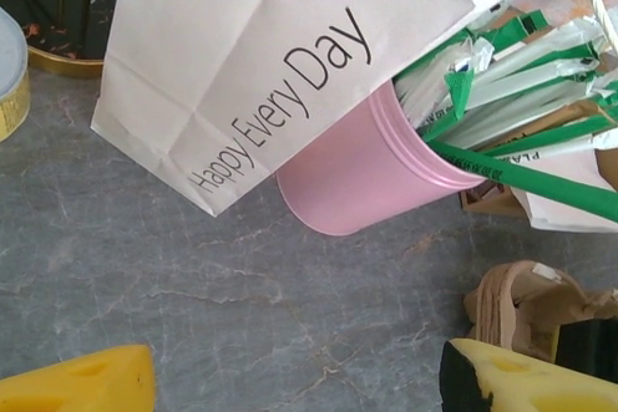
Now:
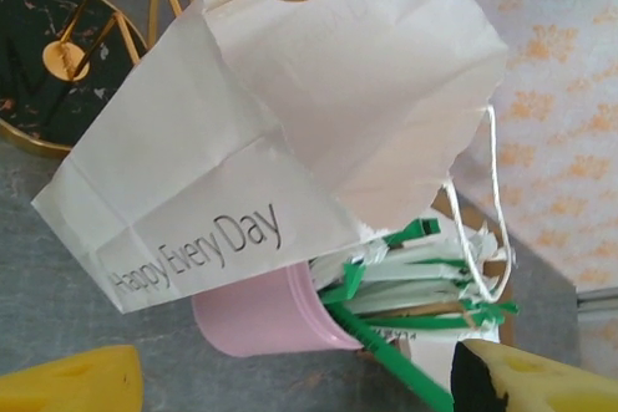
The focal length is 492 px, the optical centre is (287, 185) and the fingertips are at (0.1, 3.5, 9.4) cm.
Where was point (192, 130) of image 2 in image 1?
out of view
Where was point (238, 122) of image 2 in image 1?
out of view
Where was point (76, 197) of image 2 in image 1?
[130, 98]
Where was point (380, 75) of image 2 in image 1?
out of view
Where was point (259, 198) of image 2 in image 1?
[332, 5]
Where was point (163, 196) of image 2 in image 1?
[220, 55]
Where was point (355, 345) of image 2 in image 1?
[472, 181]
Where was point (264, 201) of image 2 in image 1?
[338, 6]
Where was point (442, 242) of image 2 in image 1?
[555, 31]
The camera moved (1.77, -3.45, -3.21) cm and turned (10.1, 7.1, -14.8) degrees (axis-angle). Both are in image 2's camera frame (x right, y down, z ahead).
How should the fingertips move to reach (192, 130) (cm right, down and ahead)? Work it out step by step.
Match in image 1: out of view, so can't triangulate
Depth by eye ≈ 21.3 cm
Right of the camera = (x - centre x) · depth / focal length = (192 - 287) · 21.3 / 492 = -4.1 cm
Down from the camera = (y - centre y) · depth / focal length = (130 - 185) · 21.3 / 492 = -2.4 cm
From the fingertips = (right, down, depth) - fingertips = (-4.1, -2.4, 21.3) - (0.1, 3.5, 9.4) = (-4.2, -5.9, 11.9) cm
Between the fingers? no
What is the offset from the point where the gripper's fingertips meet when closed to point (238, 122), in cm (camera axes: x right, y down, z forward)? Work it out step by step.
Match in image 1: out of view, so can't triangulate
Depth by eye ≈ 19.5 cm
Right of the camera = (x - centre x) · depth / focal length = (238 - 287) · 19.5 / 492 = -1.9 cm
Down from the camera = (y - centre y) · depth / focal length = (122 - 185) · 19.5 / 492 = -2.5 cm
From the fingertips = (right, down, depth) - fingertips = (-1.9, -2.5, 19.5) - (0.1, 3.5, 9.4) = (-2.0, -6.0, 10.1) cm
Between the fingers? no
